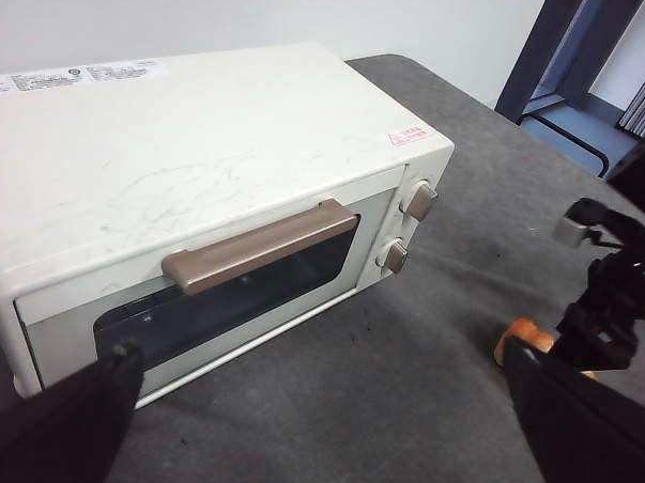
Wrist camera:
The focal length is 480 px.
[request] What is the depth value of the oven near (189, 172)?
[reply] 0.323 metres
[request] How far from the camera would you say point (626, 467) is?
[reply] 0.077 metres
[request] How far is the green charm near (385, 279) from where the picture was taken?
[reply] Green charm not found
